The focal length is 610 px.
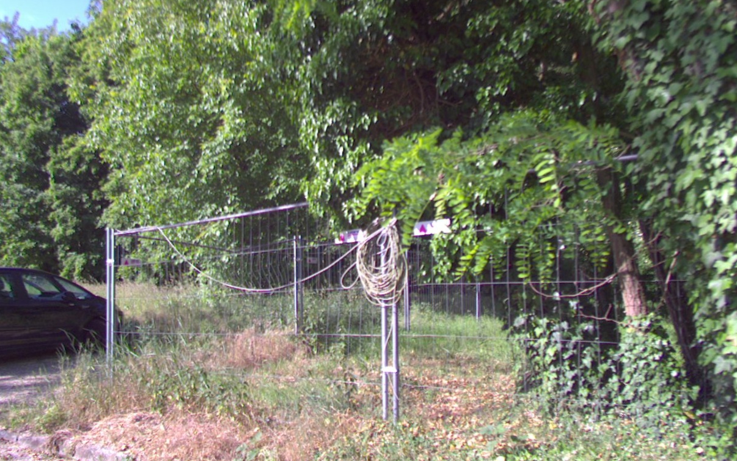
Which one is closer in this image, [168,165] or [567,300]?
[567,300]

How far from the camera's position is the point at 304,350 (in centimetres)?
851

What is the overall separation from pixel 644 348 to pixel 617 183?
2.09 metres

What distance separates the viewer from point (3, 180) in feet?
99.6

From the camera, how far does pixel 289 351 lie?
8958 mm

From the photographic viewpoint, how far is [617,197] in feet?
9.06

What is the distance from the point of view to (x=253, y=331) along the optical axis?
831 centimetres

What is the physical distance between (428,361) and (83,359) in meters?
5.90

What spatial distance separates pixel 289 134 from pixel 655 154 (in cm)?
1262

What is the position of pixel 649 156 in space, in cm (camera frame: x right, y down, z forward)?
(120, -30, 283)

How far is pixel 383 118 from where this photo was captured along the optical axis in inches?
178

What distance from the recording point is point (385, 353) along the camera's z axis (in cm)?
956

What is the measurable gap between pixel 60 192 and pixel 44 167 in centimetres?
377

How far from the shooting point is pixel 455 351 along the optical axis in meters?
9.72

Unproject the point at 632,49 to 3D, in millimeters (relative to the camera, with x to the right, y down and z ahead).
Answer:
(1187, -796, 3010)

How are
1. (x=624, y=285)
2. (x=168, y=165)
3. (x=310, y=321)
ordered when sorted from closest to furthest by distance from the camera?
(x=624, y=285) → (x=310, y=321) → (x=168, y=165)

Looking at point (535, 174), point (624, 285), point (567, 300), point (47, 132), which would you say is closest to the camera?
point (535, 174)

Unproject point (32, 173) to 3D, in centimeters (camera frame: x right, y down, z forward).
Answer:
(-1785, -298, 3063)

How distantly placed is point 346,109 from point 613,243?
224cm

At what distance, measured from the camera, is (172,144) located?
55.8 ft

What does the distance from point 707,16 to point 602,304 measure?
2513 millimetres

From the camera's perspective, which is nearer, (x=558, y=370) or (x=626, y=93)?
(x=626, y=93)

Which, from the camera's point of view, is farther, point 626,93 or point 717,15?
point 626,93
